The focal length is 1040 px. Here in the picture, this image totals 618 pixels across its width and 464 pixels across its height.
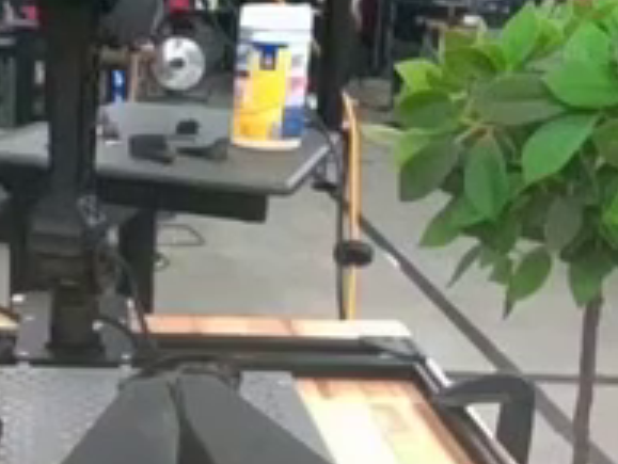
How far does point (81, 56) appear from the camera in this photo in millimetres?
999

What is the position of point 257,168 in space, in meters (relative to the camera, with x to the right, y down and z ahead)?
(-0.076, -0.088, 1.453)

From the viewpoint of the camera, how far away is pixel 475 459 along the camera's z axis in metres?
0.957

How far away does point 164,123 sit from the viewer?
1.663m

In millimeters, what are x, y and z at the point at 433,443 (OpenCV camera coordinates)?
(107, 193, 995)

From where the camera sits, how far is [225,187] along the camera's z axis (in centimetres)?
137.0

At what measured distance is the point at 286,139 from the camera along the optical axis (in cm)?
159.7

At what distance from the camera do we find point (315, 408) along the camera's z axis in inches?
40.75

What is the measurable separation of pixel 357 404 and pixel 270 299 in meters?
2.488

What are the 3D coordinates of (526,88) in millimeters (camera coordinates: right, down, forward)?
(106, -73, 568)

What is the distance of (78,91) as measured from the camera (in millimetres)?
1009

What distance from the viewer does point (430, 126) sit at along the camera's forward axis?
610 mm

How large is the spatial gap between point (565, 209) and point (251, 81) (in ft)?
3.391

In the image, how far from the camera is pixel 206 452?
3.39 inches
